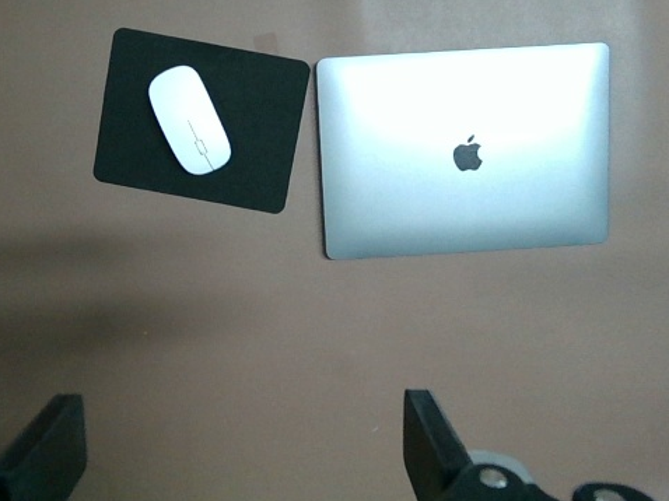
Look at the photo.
Horizontal and vertical move so the jaws point at the white mouse @ (x=188, y=119)?
A. right by 8.4 centimeters and up by 10.8 centimeters B. left by 8.4 centimeters and down by 10.8 centimeters C. right by 8.4 centimeters and down by 10.8 centimeters D. left by 8.4 centimeters and up by 10.8 centimeters
D. left by 8.4 centimeters and up by 10.8 centimeters
What is the remaining forward travel for the fingers to reach the white mouse @ (x=188, y=119)?
A. 39.3 centimeters B. 63.5 centimeters
A. 39.3 centimeters
